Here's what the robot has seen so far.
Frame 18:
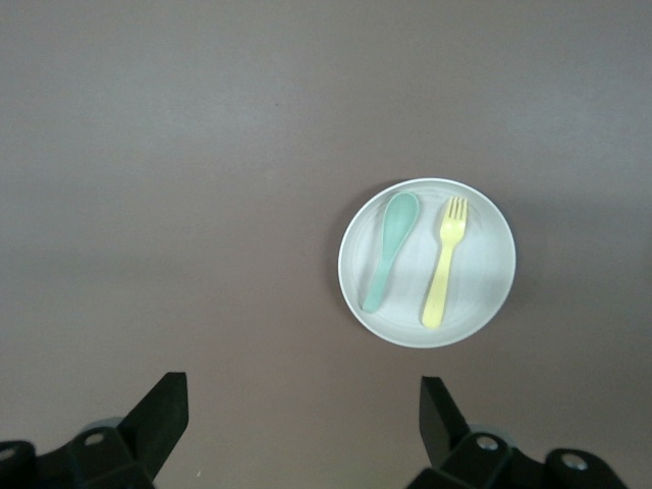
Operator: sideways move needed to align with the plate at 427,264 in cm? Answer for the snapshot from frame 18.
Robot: Estimate: 12.6 cm right.
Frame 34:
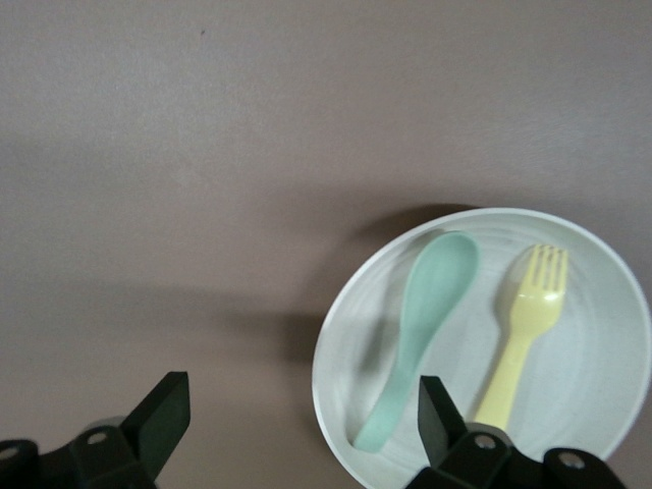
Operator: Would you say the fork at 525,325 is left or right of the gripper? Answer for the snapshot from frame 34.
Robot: Right.
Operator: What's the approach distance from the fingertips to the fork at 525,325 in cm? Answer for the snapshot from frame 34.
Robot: Roughly 7.4 cm ahead of the tips.
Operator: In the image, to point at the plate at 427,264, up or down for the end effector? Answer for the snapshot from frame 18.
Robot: Go up to aim at the plate at 427,264.
